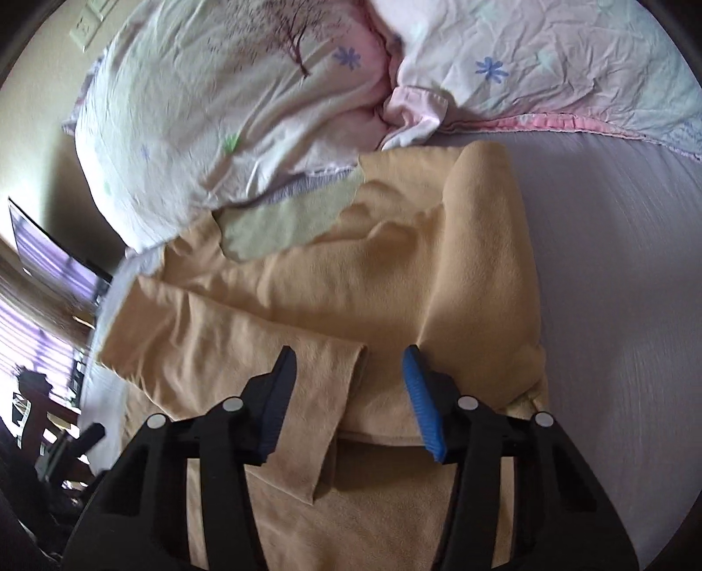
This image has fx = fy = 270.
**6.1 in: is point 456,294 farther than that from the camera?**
No

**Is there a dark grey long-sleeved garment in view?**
No

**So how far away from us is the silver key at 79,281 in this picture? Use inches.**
Not in the image

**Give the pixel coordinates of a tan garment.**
351,280

